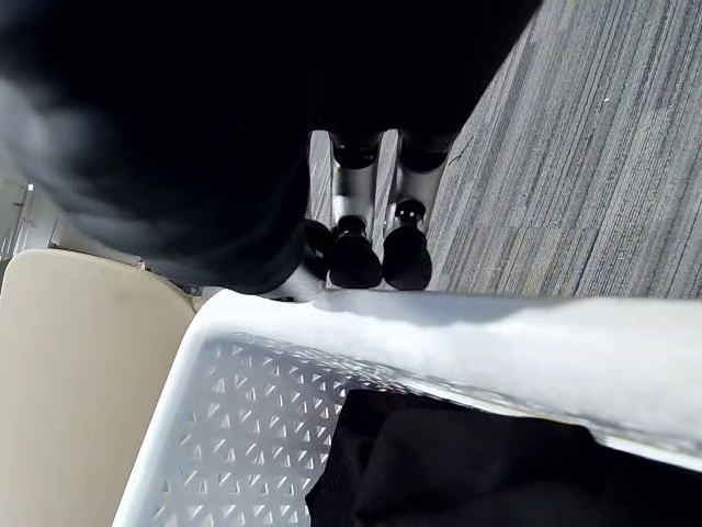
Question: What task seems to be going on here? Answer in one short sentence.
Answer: The gripper seems to be handling dark laundry at a basket.

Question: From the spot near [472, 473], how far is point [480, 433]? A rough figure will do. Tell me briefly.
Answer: Somewhere around 17 mm.

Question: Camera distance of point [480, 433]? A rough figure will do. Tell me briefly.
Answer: About 146 mm.

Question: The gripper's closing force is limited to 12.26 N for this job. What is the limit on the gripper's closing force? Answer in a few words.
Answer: 12.26 N

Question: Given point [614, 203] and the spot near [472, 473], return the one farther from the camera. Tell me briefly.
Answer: Point [614, 203] is further.

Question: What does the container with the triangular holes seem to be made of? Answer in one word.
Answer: Plastic

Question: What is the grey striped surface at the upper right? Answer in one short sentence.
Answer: It appears to be a carpeted floor.

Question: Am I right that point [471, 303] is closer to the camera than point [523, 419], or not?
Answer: yes

